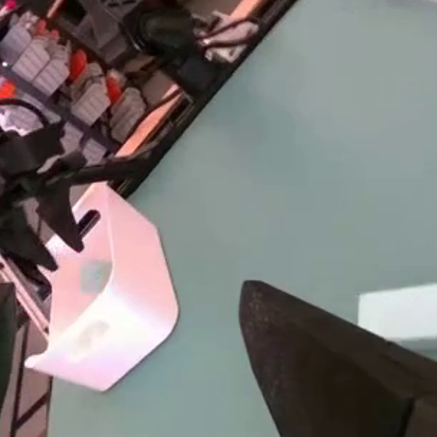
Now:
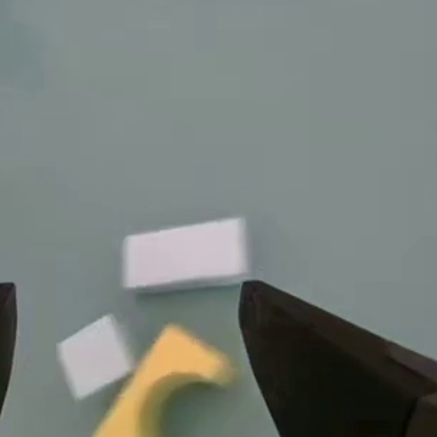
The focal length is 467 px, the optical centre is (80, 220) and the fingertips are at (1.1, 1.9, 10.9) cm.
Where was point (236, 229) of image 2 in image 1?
out of view
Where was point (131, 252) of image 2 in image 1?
[363, 307]
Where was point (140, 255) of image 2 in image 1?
[373, 310]
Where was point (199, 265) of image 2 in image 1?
out of view
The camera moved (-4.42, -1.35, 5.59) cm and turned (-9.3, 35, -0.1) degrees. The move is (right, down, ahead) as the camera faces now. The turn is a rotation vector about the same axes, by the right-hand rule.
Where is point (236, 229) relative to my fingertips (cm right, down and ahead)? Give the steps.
Same point in image 1: out of view, so can't triangulate
Estimated depth ~ 22.2 cm
Right of the camera = (x - centre x) * depth / focal length = (236 - 80) * 22.2 / 467 = 7.4 cm
Down from the camera = (y - centre y) * depth / focal length = (229 - 220) * 22.2 / 467 = 0.4 cm
Offset = (right, down, depth) - fingertips = (7.4, 0.4, 22.2) - (1.1, 1.9, 10.9) = (6.3, -1.5, 11.3) cm
If I closed now, would that point be between the fingertips? no
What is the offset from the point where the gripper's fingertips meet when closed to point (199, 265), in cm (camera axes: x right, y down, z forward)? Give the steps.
Same point in image 1: out of view, so can't triangulate
Estimated depth ~ 22.4 cm
Right of the camera = (x - centre x) * depth / focal length = (199 - 80) * 22.4 / 467 = 5.7 cm
Down from the camera = (y - centre y) * depth / focal length = (265 - 220) * 22.4 / 467 = 2.2 cm
Offset = (right, down, depth) - fingertips = (5.7, 2.2, 22.4) - (1.1, 1.9, 10.9) = (4.6, 0.3, 11.5) cm
If I closed now, would that point be between the fingertips? no
